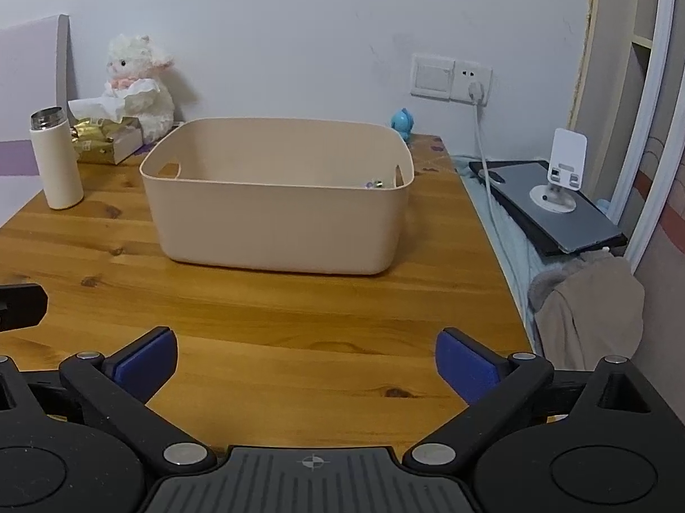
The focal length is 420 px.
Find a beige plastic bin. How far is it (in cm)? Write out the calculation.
Location: (247, 193)
Edge pixels: (145, 187), (407, 201)
Span in the image = √((407 − 145)² + (201 − 187)²) = 262 px
Real span ≈ 26.7 cm
Distance = focal length × real span / span in the image = 420 × 26.7 / 262 = 42.8 cm
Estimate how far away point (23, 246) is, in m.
0.497
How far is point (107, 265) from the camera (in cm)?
47.2
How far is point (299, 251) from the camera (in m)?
0.440
